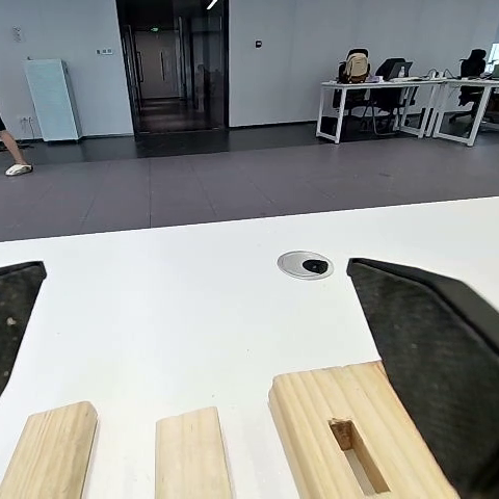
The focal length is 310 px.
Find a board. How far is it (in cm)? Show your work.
Location: (48, 465)
Opposite edges: (17, 445), (88, 460)
Apparent size = √((88 − 17)² + (460 − 445)²) = 73 px
Physical size ≈ 3.9 cm
Distance from the camera = focal length × physical size ÷ apparent size = 310 × 3.9 ÷ 73 = 16.6 cm
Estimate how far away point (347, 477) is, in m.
0.153
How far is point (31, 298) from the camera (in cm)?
9.0
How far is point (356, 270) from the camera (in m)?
0.091
